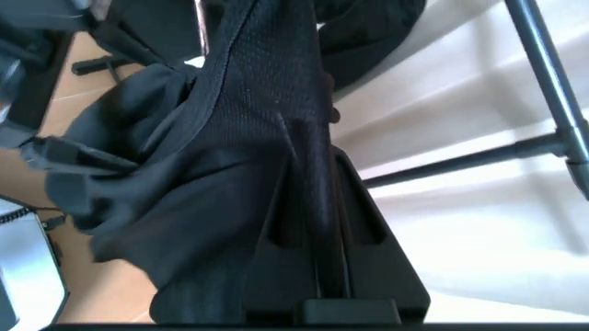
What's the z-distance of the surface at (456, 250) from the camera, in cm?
75.5 cm

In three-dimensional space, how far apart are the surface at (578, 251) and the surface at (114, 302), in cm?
128.4 cm

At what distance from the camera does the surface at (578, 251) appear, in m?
0.556 m

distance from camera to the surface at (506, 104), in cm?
55.3 cm

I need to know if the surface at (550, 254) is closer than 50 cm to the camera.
nope

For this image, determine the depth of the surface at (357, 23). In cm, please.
59.1 cm

